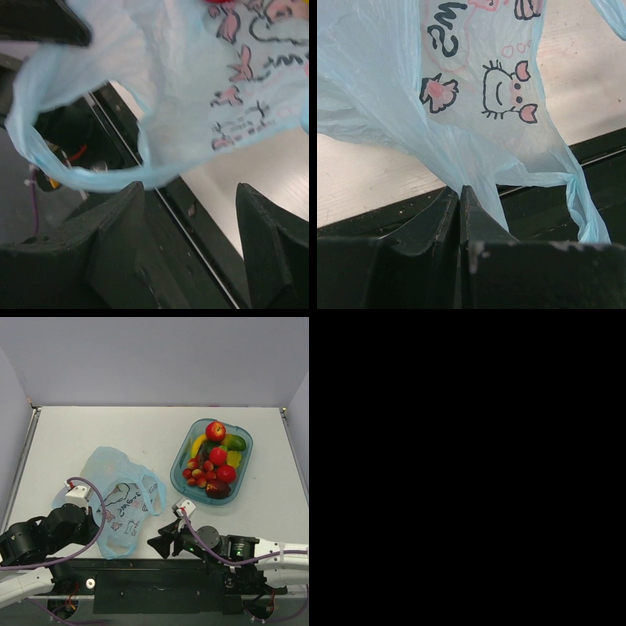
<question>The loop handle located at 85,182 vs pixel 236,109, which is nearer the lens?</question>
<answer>The loop handle located at 85,182, by the look of it.</answer>
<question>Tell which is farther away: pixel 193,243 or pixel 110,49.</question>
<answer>Pixel 193,243 is farther.</answer>
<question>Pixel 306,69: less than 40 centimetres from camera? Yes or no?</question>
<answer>Yes</answer>
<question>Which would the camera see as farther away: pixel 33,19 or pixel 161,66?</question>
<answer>Pixel 161,66 lies farther out.</answer>
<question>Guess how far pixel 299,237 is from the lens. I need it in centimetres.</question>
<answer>Roughly 7.1 centimetres.</answer>
